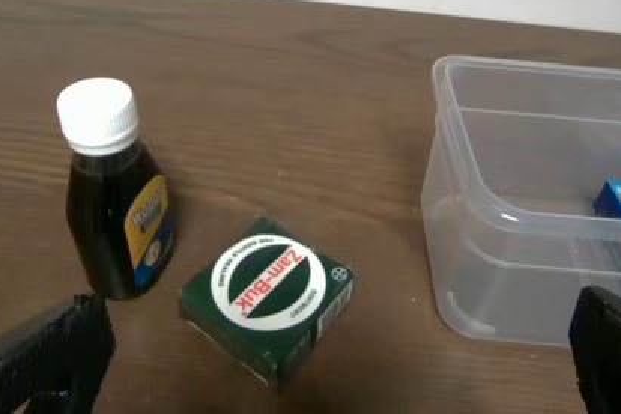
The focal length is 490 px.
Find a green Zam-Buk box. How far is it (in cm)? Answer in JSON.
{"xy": [263, 300], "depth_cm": 23.1}
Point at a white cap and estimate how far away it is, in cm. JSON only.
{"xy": [93, 103], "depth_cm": 20.1}
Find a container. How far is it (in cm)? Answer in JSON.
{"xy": [552, 128], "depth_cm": 30.9}
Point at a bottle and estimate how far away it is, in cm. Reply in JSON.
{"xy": [118, 197], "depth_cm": 21.5}
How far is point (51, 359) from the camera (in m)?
0.08
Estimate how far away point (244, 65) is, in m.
0.46
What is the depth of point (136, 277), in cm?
24.4
